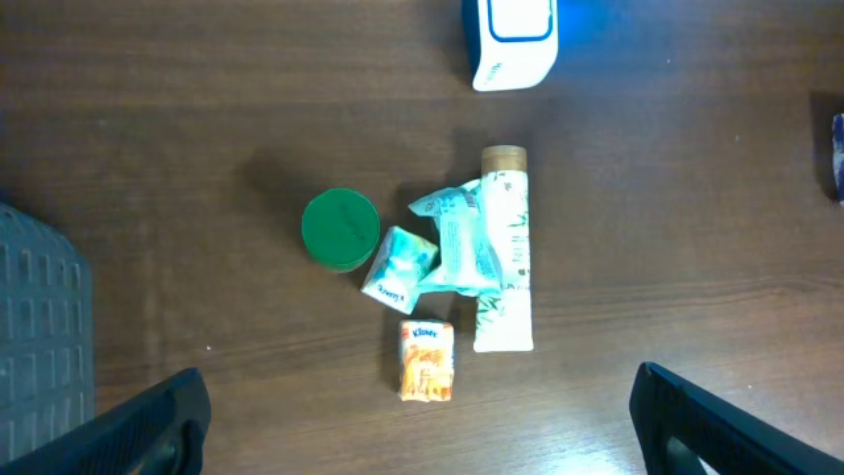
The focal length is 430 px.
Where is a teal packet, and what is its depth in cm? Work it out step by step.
Position in the image: (464, 276)
Edge pixels: (440, 190), (460, 293)
Size in pixels = √((460 - 440)² + (293 - 190)²) = 105 px
Physical size ≈ 10.5 cm
Depth = focal length × physical size / size in pixels = 430 × 10.5 / 105 = 43.0 cm
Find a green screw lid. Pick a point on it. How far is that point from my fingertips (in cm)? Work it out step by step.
Where the fingertips would meet: pixel (419, 390), depth ≈ 9.5 cm
Green screw lid: pixel (340, 223), depth ≈ 36.2 cm
Ahead = object depth - fingertip depth = 36.2 - 9.5 = 26.7 cm
Right of the fingertips ≈ -6.9 cm
Down from the fingertips ≈ -4.6 cm
Straight-line distance = √(ahead² + right² + down²) = √(26.7² + (-6.9)² + (-4.6)²) = 28.0 cm
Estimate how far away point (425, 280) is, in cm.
41.3
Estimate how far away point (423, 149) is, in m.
0.477
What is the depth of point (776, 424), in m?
0.510
